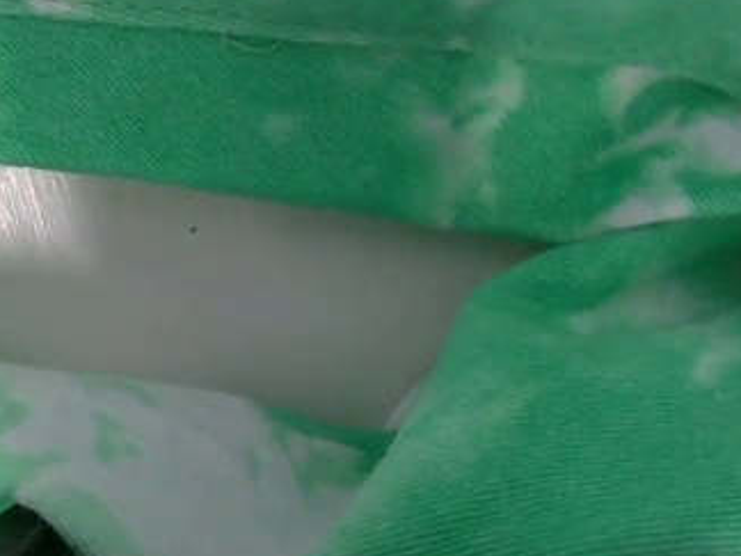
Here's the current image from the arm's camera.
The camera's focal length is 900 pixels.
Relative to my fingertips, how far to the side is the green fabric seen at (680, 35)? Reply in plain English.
The side-to-side move that centers the gripper on the green fabric seen at (680, 35) is 4.9 centimetres to the right.
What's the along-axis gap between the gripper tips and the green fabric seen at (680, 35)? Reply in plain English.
The approach-axis offset between the TCP and the green fabric seen at (680, 35) is 1.5 centimetres.
